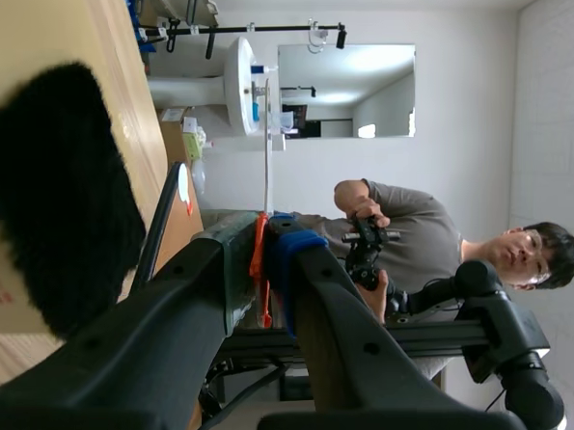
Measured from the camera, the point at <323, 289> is 8 cm away.
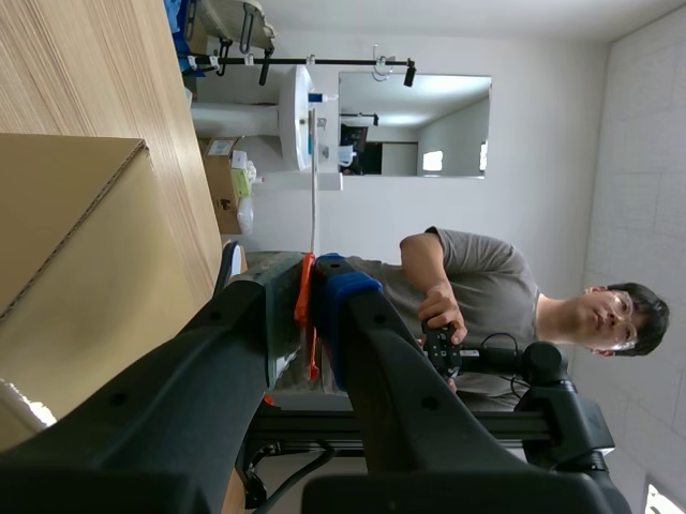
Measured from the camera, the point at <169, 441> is 6 cm away.
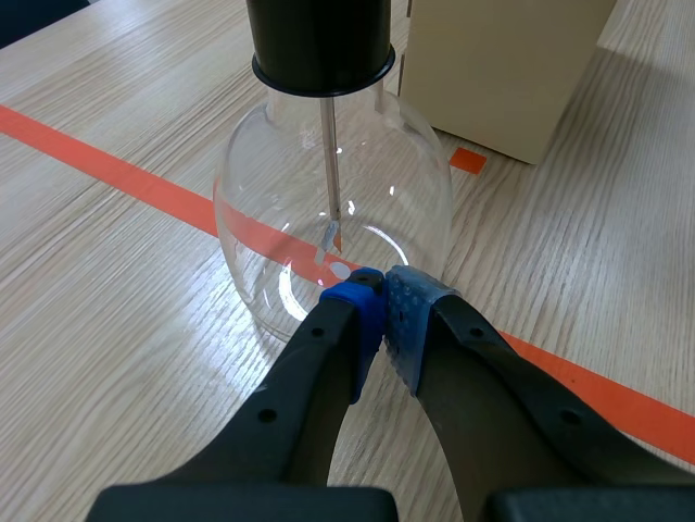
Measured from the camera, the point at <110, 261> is 22 cm away.
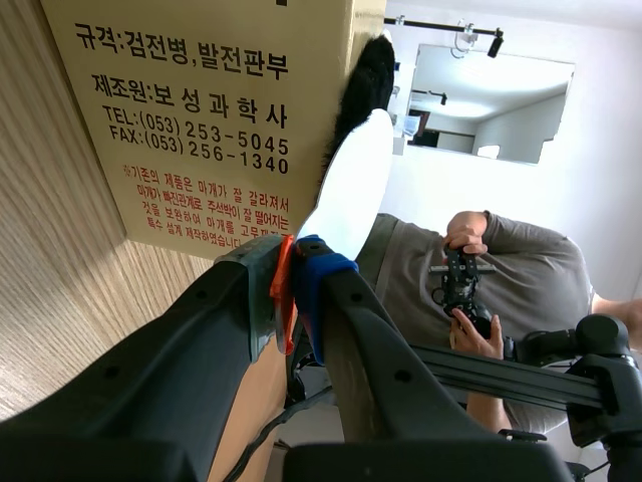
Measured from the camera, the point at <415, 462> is 4 cm away.
